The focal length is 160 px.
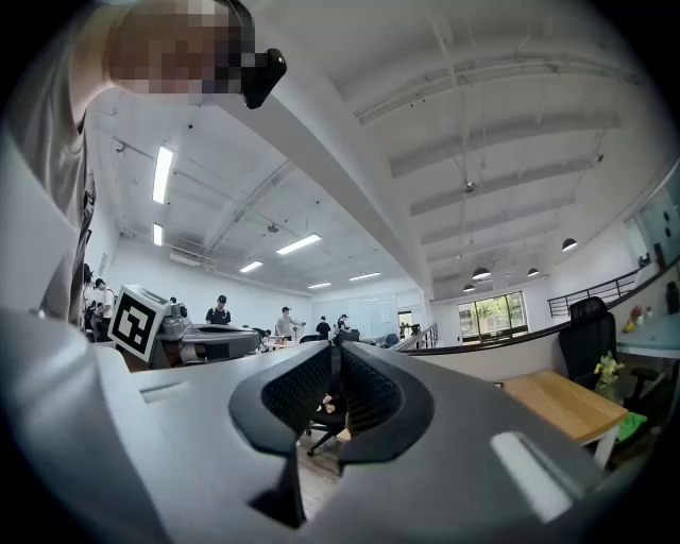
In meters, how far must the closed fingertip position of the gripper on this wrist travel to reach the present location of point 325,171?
1.062

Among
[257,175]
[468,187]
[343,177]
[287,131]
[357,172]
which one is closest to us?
[287,131]

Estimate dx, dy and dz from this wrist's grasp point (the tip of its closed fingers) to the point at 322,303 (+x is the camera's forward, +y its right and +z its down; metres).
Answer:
(6.474, -0.664, 1.509)

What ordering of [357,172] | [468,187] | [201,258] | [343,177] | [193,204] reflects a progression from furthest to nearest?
[201,258] → [193,204] → [468,187] → [357,172] → [343,177]

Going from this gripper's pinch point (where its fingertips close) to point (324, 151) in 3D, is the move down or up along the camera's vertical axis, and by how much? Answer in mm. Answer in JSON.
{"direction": "up", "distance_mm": 709}

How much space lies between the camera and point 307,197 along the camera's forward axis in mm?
3144

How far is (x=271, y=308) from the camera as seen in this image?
20.161 feet

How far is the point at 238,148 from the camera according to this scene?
5.880ft

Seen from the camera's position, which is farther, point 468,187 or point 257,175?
point 257,175

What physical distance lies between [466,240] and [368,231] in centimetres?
498.3

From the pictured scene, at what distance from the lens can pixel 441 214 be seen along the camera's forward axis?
3.635 meters

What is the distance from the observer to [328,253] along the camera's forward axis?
5577mm

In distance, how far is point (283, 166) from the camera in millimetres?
2075

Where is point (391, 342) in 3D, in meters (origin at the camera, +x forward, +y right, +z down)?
(5.269, 1.900, 2.748)

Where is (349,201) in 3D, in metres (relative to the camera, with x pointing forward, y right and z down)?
(1.200, 0.082, -0.506)

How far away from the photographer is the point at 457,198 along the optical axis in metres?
3.009

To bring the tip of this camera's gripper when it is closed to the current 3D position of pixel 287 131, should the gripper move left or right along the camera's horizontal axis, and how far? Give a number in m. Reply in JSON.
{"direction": "left", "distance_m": 0.259}

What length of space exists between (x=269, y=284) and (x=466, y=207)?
276.26 inches

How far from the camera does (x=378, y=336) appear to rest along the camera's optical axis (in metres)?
5.492

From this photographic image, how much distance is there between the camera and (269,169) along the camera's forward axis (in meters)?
2.221

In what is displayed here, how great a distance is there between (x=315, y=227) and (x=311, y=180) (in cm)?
159.2

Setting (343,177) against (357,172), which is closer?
(343,177)

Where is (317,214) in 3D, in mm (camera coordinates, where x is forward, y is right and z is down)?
(3684, -506, -1235)

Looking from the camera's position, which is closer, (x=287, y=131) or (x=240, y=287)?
(x=287, y=131)

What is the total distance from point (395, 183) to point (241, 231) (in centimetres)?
410.4

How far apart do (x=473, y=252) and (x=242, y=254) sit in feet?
27.684

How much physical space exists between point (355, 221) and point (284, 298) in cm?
461.3
